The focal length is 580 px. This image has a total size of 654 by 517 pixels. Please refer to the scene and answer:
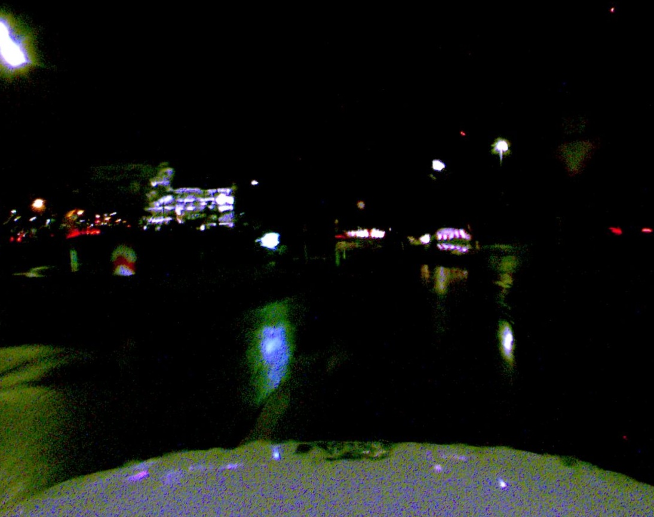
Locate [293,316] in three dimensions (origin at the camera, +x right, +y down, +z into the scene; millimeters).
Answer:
(-590, 959, 9936)

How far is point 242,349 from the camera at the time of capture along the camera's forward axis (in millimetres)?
7202

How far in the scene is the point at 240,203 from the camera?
3395 centimetres

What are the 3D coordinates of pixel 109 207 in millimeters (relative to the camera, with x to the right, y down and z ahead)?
(-4867, -1141, 12934)

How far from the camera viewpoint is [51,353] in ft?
24.0

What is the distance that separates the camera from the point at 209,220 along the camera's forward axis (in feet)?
111

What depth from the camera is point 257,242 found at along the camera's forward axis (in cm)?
3344

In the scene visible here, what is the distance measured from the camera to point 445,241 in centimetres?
2976

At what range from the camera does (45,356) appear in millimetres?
7151

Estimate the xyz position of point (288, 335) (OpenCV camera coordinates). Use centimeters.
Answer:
(-56, 105, 815)

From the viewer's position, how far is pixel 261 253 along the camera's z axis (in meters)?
28.7

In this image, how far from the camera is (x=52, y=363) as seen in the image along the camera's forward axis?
692 cm
